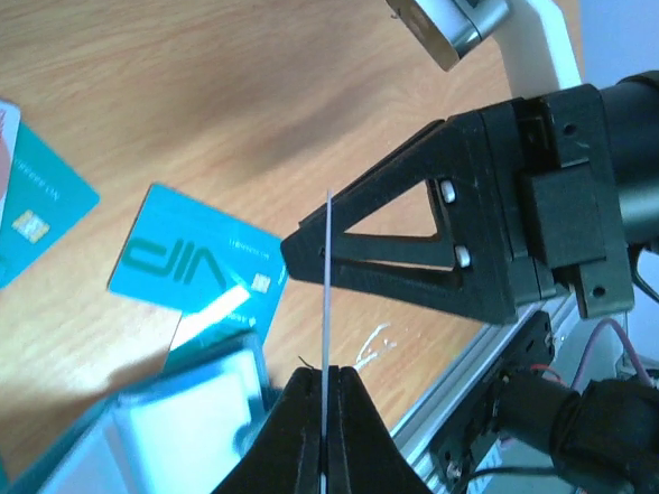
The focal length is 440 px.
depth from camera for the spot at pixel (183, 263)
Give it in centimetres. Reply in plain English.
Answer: Relative to the camera, the spot at pixel (183, 263) sits at a depth of 21.5 centimetres.
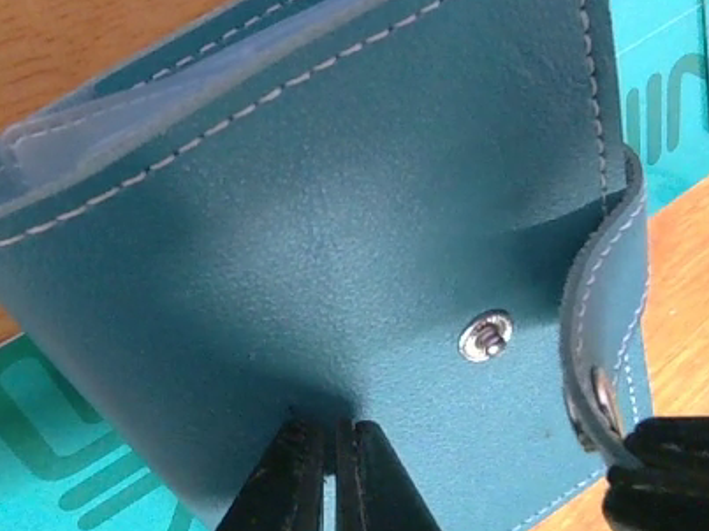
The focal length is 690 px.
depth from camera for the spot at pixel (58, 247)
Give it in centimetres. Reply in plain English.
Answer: Relative to the camera, the spot at pixel (58, 247) sits at a depth of 6.4 centimetres.
